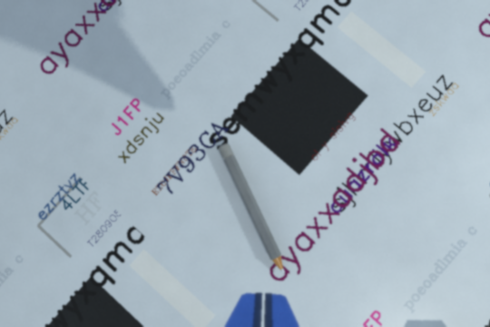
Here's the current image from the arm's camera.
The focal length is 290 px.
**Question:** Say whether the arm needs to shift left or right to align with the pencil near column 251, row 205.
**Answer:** Left.

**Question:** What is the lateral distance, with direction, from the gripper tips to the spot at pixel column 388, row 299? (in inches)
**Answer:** 3.2 inches right.

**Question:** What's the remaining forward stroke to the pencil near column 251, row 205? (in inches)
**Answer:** 4.0 inches.

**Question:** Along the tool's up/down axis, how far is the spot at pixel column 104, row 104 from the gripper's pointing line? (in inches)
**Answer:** 2.1 inches up.

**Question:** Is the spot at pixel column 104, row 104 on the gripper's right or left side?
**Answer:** Left.

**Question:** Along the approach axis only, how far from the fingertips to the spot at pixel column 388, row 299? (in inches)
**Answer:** 3.4 inches.

